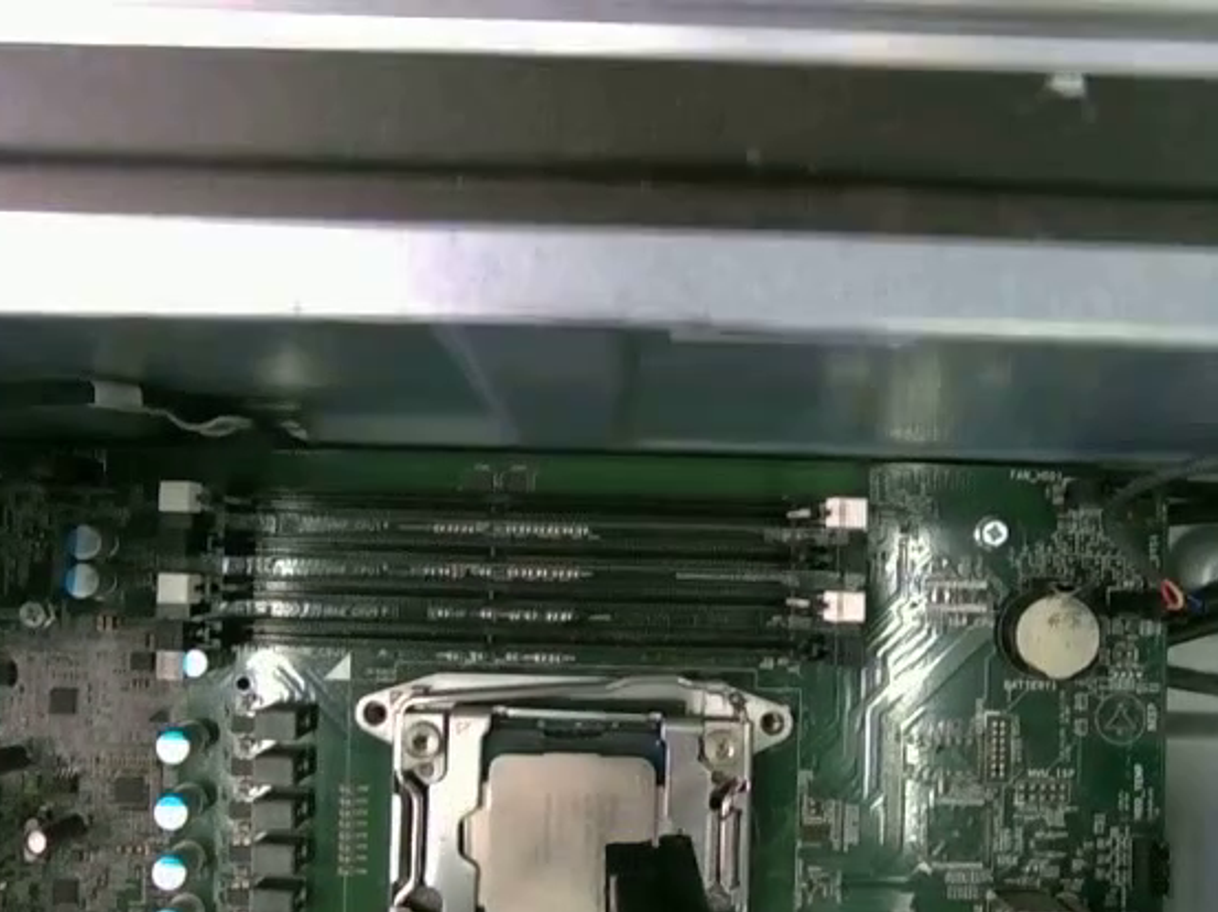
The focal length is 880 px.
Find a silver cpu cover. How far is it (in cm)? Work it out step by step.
Position in the image: (525, 772)
Endpoints: (392, 821), (747, 825)
Apparent size = sqrt((747 - 392)**2 + (825 - 821)**2) = 355 px
Real size ~ 8.2 cm
Depth = focal length * real size / apparent size = 880 * 8.2 / 355 = 20.3 cm
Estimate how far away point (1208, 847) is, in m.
0.222
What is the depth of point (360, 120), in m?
0.059
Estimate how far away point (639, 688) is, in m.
0.205
